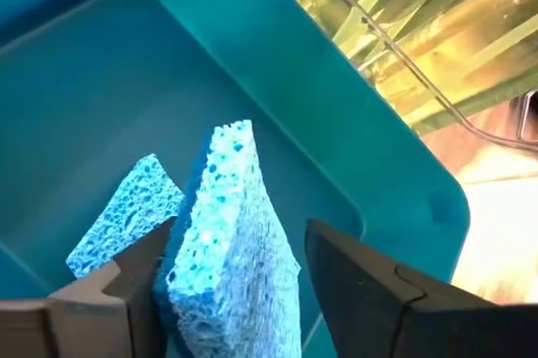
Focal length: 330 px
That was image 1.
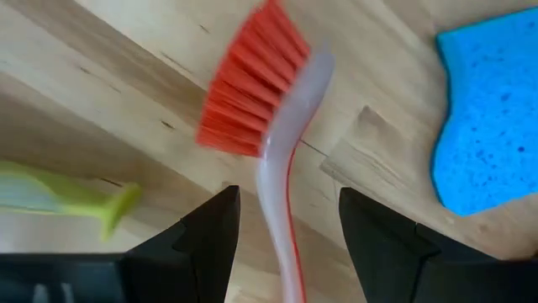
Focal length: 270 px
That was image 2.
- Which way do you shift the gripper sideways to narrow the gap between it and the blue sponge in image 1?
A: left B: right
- A
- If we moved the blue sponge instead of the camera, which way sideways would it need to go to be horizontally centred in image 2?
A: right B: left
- B
